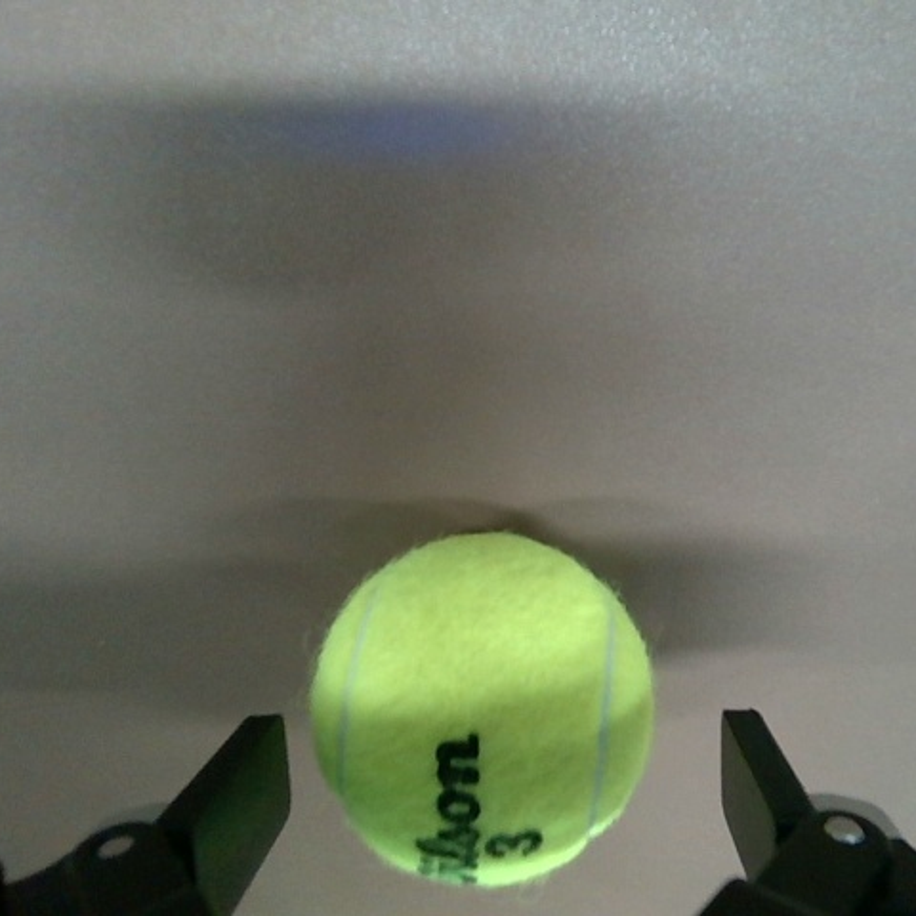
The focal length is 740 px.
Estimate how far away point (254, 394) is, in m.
0.151
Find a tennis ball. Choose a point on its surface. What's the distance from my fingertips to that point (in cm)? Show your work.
Where the fingertips would meet: at (505, 729), depth: about 16.4 cm
Tennis ball: at (483, 676), depth: about 12.7 cm
Forward = object depth - fingertip depth = 12.7 - 16.4 = -3.7 cm
Right of the fingertips: about -0.1 cm
Down from the fingertips: about -2.3 cm
Distance = sqrt(forward^2 + right^2 + down^2) = sqrt((-3.7)^2 + (-0.1)^2 + (-2.3)^2) = 4.4 cm
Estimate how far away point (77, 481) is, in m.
0.157
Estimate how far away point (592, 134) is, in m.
0.135
